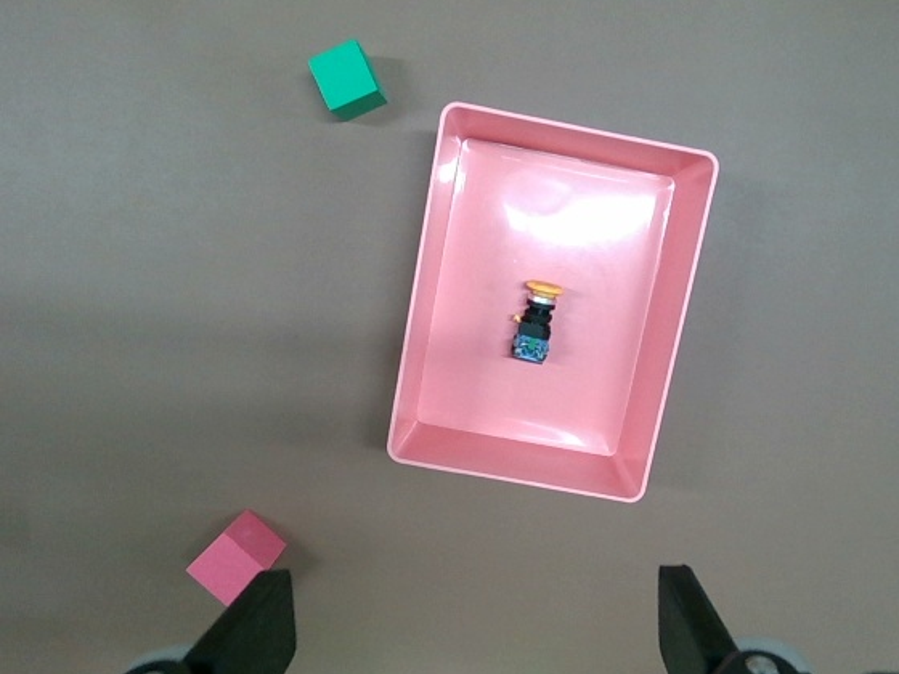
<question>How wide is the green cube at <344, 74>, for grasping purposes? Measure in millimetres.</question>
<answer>about 52 millimetres</answer>
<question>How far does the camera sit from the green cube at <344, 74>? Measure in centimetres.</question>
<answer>about 56.7 centimetres</answer>
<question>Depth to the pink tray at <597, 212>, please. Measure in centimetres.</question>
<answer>about 63.2 centimetres</answer>
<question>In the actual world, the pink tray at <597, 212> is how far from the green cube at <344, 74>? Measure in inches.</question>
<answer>about 10.8 inches</answer>
